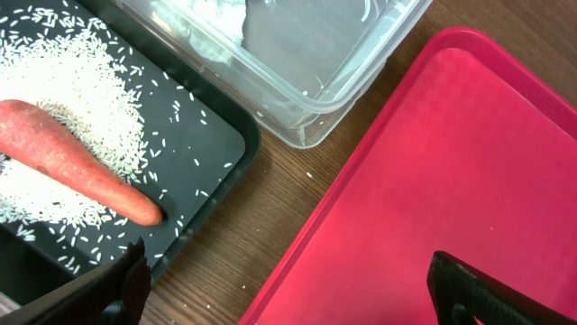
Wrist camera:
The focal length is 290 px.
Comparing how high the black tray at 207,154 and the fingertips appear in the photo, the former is higher.
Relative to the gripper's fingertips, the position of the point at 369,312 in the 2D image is lower.
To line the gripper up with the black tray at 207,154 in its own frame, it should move 2.7 inches left and 1.2 inches down.
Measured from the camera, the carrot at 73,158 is 8.2 inches away.
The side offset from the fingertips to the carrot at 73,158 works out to 6.1 inches left.
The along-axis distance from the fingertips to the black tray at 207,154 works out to 6.0 inches.
